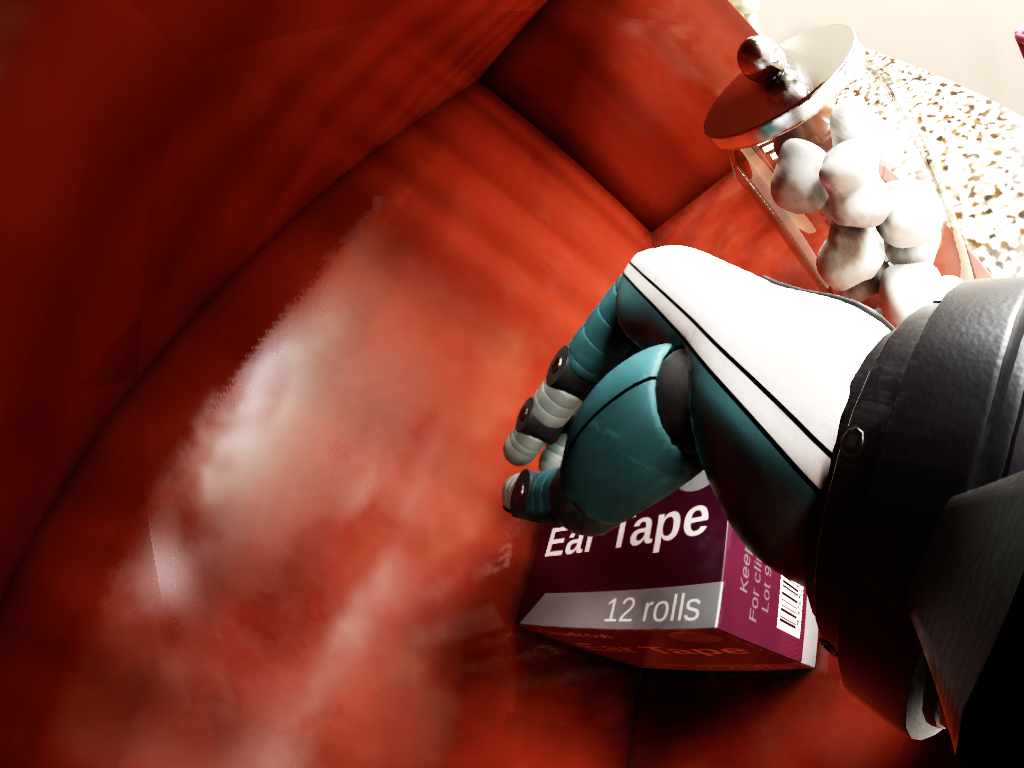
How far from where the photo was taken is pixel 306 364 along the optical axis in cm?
23.2

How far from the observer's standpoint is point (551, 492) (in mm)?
125

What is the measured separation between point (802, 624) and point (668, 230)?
1.863ft

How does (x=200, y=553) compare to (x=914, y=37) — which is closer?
(x=200, y=553)

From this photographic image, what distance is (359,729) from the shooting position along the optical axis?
0.530 feet

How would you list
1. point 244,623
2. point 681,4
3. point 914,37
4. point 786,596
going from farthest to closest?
1. point 914,37
2. point 681,4
3. point 786,596
4. point 244,623

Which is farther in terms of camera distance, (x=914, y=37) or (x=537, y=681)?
(x=914, y=37)

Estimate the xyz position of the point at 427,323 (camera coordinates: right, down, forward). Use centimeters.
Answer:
(-5.4, -3.9, 30.0)

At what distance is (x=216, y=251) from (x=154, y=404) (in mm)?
74

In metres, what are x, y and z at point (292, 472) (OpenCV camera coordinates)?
(-0.102, 0.041, 0.202)

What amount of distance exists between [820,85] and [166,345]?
30.1 centimetres

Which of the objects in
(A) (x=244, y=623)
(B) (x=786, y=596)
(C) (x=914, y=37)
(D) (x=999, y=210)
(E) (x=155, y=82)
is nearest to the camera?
(E) (x=155, y=82)

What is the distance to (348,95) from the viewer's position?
19.2cm

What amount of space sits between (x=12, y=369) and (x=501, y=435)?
25.8cm

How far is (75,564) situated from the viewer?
11.9cm

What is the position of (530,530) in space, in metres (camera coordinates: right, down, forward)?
(0.011, 0.088, 0.276)

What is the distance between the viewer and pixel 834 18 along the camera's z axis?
0.59 m

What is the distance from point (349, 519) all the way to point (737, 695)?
23.6cm

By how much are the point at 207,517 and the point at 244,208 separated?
13.5 cm

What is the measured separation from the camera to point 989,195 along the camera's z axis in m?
0.23

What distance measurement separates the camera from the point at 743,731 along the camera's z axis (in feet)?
0.63

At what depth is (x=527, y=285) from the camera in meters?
0.39
